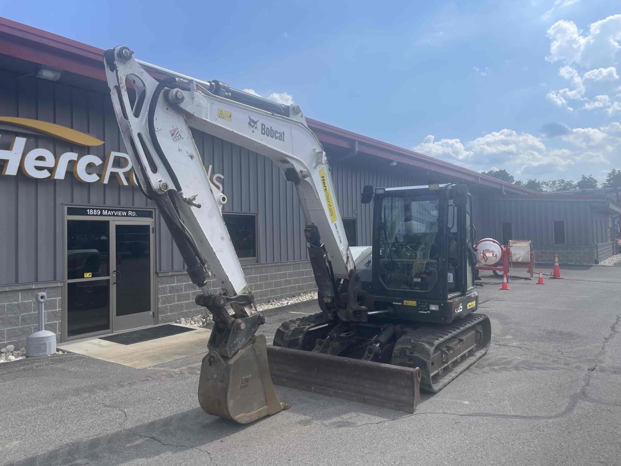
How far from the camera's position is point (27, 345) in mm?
7379

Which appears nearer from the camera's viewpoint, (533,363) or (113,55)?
(113,55)

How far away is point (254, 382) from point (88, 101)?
6694mm

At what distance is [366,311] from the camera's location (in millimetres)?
6172

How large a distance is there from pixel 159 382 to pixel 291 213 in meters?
7.85

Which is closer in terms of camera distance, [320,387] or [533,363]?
[320,387]

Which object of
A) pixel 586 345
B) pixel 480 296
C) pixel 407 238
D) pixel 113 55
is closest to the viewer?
pixel 113 55

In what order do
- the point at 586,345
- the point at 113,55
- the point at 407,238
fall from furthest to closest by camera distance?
the point at 586,345 → the point at 407,238 → the point at 113,55

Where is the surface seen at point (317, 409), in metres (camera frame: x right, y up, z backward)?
(0.07, -1.86, -5.00)

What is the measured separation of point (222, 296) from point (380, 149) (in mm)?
11973

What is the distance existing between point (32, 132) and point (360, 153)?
951cm

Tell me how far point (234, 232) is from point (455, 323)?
6686mm

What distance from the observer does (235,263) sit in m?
4.54

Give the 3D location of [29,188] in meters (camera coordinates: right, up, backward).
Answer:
(-4.60, 0.73, -7.79)

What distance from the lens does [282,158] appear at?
5.43 m

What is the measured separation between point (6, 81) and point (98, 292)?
382cm

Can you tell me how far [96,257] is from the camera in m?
8.71

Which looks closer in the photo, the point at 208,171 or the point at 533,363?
the point at 533,363

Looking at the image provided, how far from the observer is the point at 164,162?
4.19m

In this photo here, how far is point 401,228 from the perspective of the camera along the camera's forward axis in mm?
6488

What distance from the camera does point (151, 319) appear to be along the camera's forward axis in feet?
31.5

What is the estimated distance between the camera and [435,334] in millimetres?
5777

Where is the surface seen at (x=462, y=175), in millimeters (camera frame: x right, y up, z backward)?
(6687, 2509, -20828)
